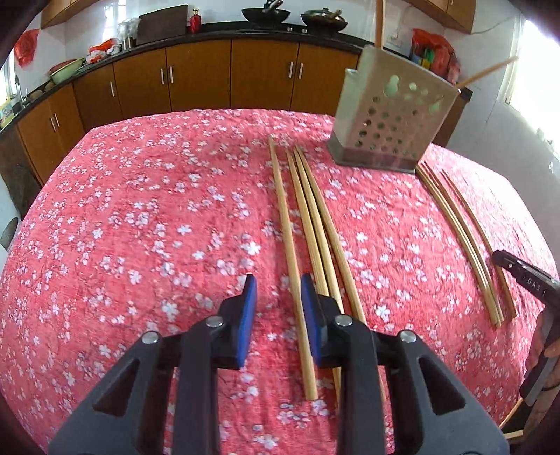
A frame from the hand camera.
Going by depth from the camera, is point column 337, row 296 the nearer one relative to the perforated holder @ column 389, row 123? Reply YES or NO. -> YES
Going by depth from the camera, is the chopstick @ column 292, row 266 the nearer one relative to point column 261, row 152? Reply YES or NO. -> YES
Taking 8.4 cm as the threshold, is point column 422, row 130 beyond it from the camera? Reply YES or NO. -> YES
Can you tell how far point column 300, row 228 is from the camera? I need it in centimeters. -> 17.2 cm
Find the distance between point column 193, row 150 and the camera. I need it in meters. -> 0.224 m
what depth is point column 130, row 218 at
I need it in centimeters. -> 15.7 cm
